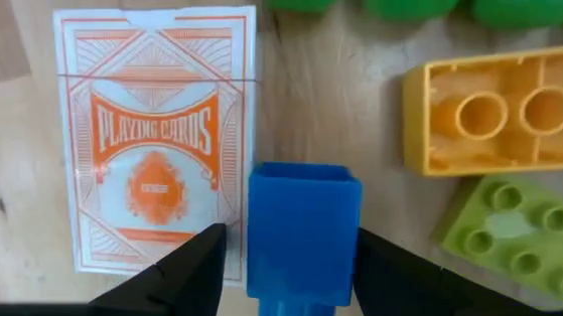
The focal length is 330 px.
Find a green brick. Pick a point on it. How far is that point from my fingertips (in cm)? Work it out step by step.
Where the fingertips would meet: at (288, 239), depth ≈ 10.9 cm
Green brick: at (508, 227), depth ≈ 10.6 cm
Forward = object depth - fingertip depth = 10.6 - 10.9 = -0.3 cm
Right of the fingertips ≈ 7.1 cm
Down from the fingertips ≈ -0.4 cm
Straight-line distance = sqrt(forward^2 + right^2 + down^2) = sqrt((-0.3)^2 + 7.1^2 + (-0.4)^2) = 7.1 cm
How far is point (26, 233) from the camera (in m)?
0.14
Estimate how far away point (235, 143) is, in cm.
10.5
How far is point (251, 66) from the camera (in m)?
0.10
